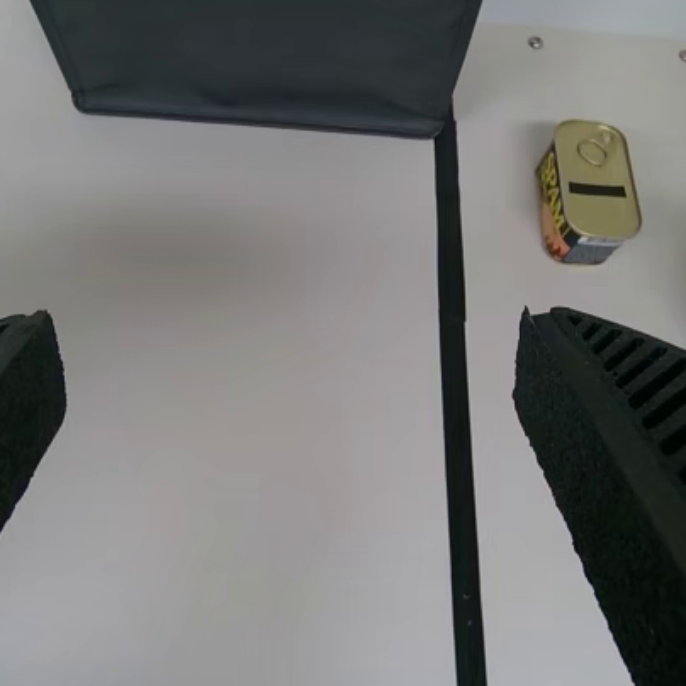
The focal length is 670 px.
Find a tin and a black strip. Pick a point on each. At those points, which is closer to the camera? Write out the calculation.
Tin: pixel (591, 214), depth: about 46.5 cm
Black strip: pixel (447, 177), depth: about 52.6 cm
Comparison: 46.5 < 52.6
Closer to the camera: tin
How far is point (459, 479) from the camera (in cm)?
42.7
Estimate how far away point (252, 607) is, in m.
0.388
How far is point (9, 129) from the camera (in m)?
0.518
